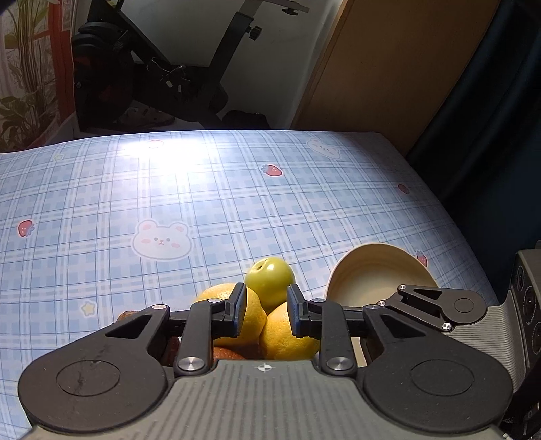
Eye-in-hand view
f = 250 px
The front-to-back separation from the spot at x=151, y=334 back to the spot at x=411, y=297 is 11 cm.
The spot at x=65, y=211 lies at a distance from the spot at x=323, y=117 of about 55 cm.
From the spot at x=100, y=78 to the spot at x=388, y=128 it is 105 cm.
The distance between the lens and the spot at x=388, y=128 is 54 cm.
distance from the spot at x=136, y=191 to the spot at x=411, y=297 is roughly 31 cm
Along the camera's viewing axis, the spot at x=65, y=211 is 23 cm out.
Along the camera's viewing axis, the spot at x=136, y=191 is 27 cm out.
The spot at x=100, y=78 lies at roughly 72 cm from the camera.
